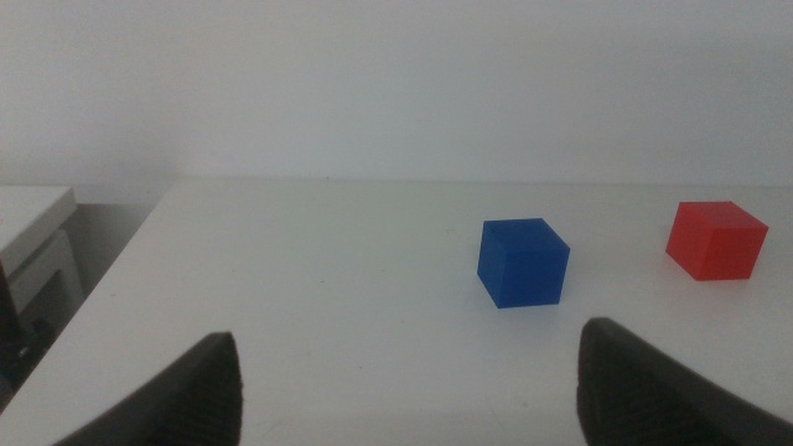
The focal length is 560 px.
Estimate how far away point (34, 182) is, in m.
0.661
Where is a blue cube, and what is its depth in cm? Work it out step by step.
Pixel: (523, 262)
Endpoints: (478, 263), (566, 263)
Span in the image = 566 - 478 = 88 px
Physical span: about 7.2 cm
Distance = focal length * physical span / span in the image = 560 * 7.2 / 88 = 45.8 cm
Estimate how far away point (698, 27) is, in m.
0.599
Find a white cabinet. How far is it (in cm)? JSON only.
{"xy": [36, 248], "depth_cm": 56.8}
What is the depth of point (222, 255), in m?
0.507
